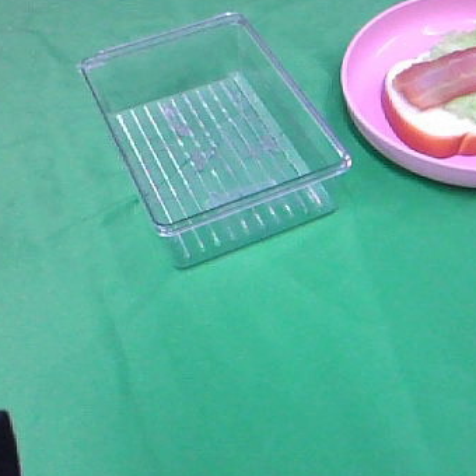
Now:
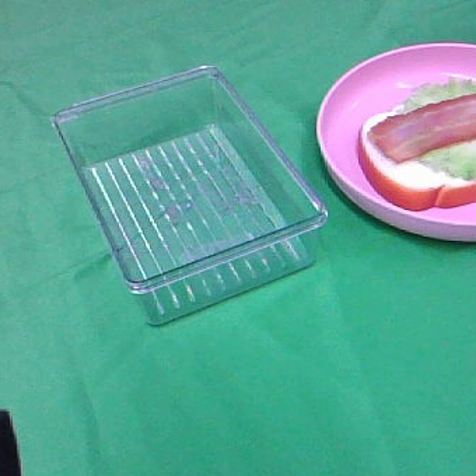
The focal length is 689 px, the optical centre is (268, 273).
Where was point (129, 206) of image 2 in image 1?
[155, 153]
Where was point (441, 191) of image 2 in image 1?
[465, 138]
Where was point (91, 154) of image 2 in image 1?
[117, 102]
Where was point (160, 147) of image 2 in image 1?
[184, 95]
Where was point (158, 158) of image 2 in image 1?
[183, 106]
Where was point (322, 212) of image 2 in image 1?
[346, 158]
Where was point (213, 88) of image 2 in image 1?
[238, 36]
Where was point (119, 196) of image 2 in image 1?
[145, 143]
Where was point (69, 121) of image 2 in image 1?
[95, 68]
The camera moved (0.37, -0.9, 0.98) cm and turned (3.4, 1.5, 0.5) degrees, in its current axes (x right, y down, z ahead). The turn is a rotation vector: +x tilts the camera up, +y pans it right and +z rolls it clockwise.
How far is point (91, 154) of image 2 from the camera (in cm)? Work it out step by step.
Match in image 1: (117, 102)
Lens distortion: small
Corrected for the turn = (117, 102) rotated by (-3.4, -1.5, -0.5) degrees = (99, 145)
Disparity in y = 145 - 154 = -9 px, too small to triangulate
Depth ≈ 54.1 cm
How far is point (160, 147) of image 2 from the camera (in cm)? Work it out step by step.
Match in image 1: (184, 95)
Lens distortion: small
Corrected for the turn = (184, 95) rotated by (-3.4, -1.5, -0.5) degrees = (166, 138)
Disparity in y = 138 - 147 = -9 px, too small to triangulate
Depth ≈ 55.5 cm
